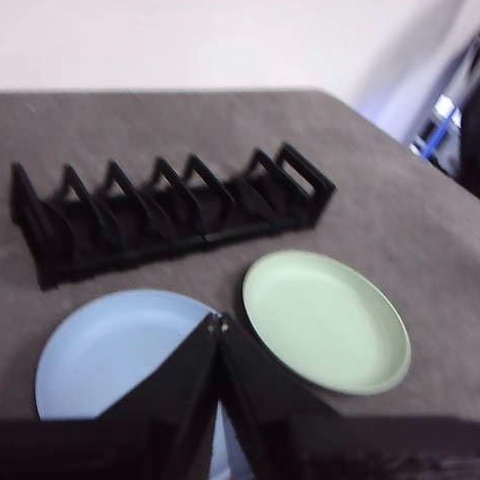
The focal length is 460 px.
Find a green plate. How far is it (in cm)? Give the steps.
Pixel: (324, 320)
Edges: (251, 266), (401, 378)
Span in pixels = sqrt((401 - 251)**2 + (378 - 266)**2) = 187 px
Real span ~ 20.6 cm
Depth = focal length * real span / span in pixels = 460 * 20.6 / 187 = 50.7 cm
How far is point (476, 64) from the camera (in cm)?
146.4
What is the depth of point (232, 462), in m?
0.10
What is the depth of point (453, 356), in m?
0.57
